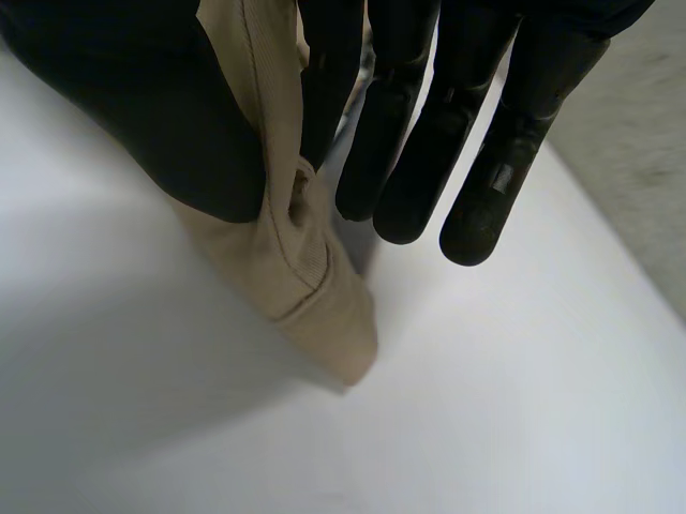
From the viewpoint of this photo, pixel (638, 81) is 51 centimetres away.
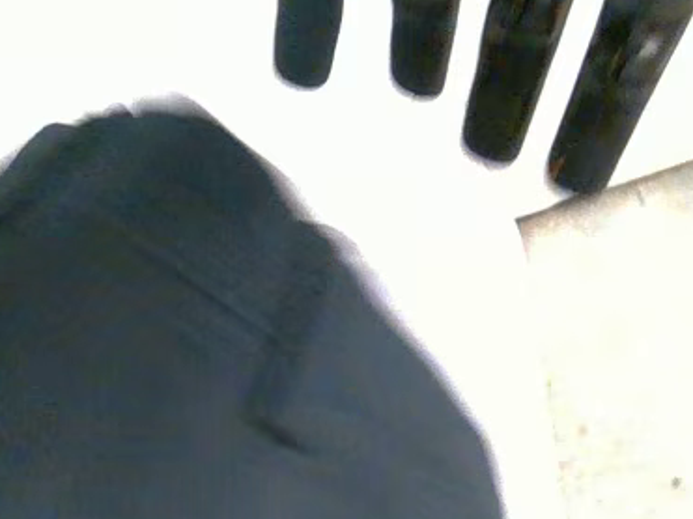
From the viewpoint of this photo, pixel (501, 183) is 88 centimetres away.
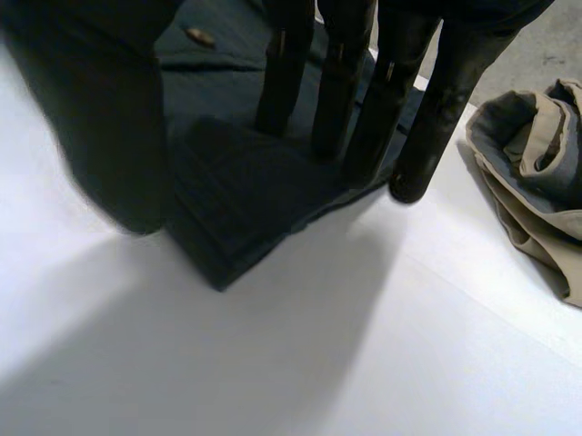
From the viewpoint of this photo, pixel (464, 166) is 30 centimetres away.
